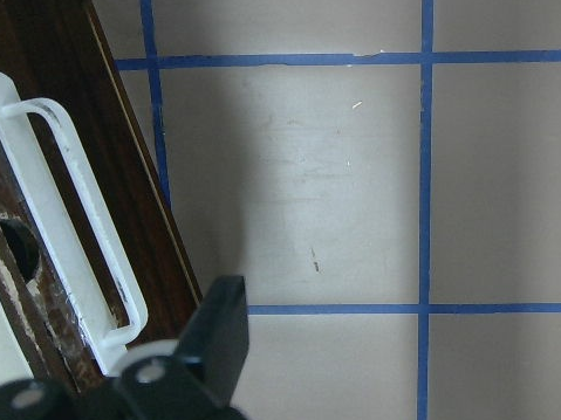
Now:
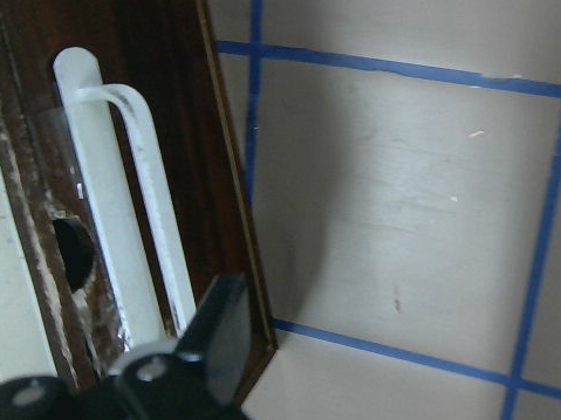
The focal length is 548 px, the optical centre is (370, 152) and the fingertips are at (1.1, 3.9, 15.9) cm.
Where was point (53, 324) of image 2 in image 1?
[13, 309]
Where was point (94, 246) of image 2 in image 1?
[37, 242]
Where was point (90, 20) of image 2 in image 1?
[1, 48]
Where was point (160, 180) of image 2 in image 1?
[89, 174]
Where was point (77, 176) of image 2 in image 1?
[13, 181]
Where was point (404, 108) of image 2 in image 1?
[293, 93]
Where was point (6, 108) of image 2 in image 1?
out of view
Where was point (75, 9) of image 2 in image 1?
out of view
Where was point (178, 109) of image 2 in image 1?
[90, 122]
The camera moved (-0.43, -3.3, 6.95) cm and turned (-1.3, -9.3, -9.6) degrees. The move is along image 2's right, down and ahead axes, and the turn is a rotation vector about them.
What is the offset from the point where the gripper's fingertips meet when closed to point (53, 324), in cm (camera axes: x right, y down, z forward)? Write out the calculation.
Match in image 1: (13, 309)
Lens distortion: small
Corrected for the turn = (13, 309) rotated by (1.3, 9.3, 9.6) degrees = (112, 234)
Shift in y = 234 − 324 = -90 px
Pixels from centre = 234 − 152 = 82 px
Depth = (focal length × move down − pixels from centre × move ahead) ÷ shift = (548 × (-3.3) − 82 × 6.95) ÷ (-90) = (-1808.4 − 569.9) ÷ (-90) = -2378.3 ÷ (-90) = 26.4 cm
Right of the camera = (x − centre x) × depth ÷ focal length = (53 − 370) × 26.4 ÷ 548 = -15.3 cm
Down from the camera = (y − centre y) × depth ÷ focal length = (324 − 152) × 26.4 ÷ 548 = 8.3 cm
From the fingertips = (right, down, depth) − fingertips = (-15.3, 8.3, 26.4) − (1.1, 3.9, 15.9) = (-16.4, 4.4, 10.5) cm
Is that point where the fingertips would close? no
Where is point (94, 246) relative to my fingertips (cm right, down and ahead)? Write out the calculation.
Match in image 1: (37, 242)
Lens distortion: small
Corrected for the turn = (37, 242) rotated by (1.3, 9.3, 9.6) degrees = (141, 178)
Shift in y = 178 − 246 = -68 px
Pixels from centre = 178 − 152 = 26 px
Depth = (focal length × move down − pixels from centre × move ahead) ÷ shift = (548 × (-3.3) − 26 × 6.95) ÷ (-68) = (-1808.4 − 180.7) ÷ (-68) = -1989.1 ÷ (-68) = 29.3 cm
Right of the camera = (x − centre x) × depth ÷ focal length = (94 − 370) × 29.3 ÷ 548 = -14.8 cm
Down from the camera = (y − centre y) × depth ÷ focal length = (246 − 152) × 29.3 ÷ 548 = 5.0 cm
From the fingertips = (right, down, depth) − fingertips = (-14.8, 5.0, 29.3) − (1.1, 3.9, 15.9) = (-15.9, 1.1, 13.4) cm
Is that point where the fingertips would close? no
